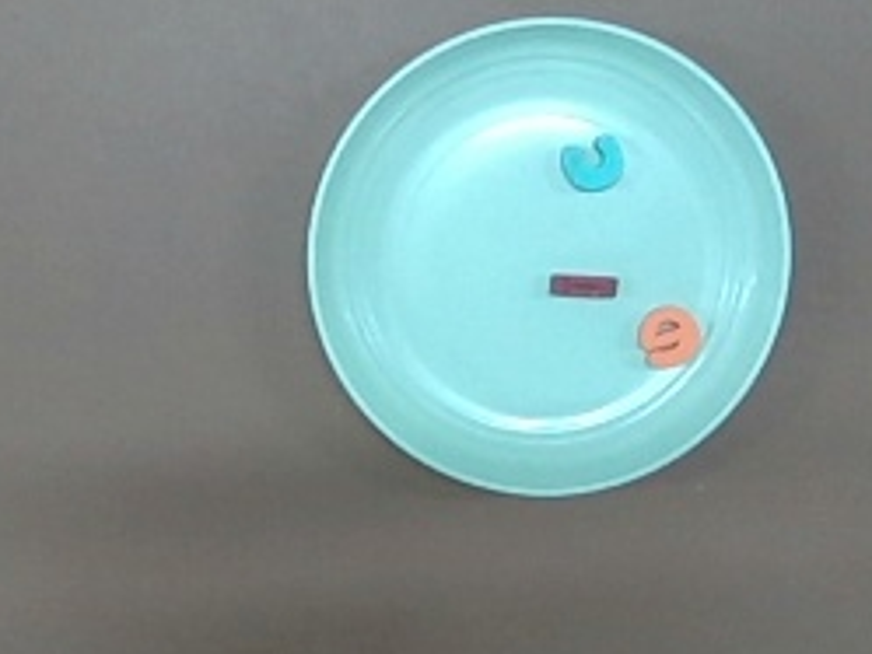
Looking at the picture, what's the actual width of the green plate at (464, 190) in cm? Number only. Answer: 19.6
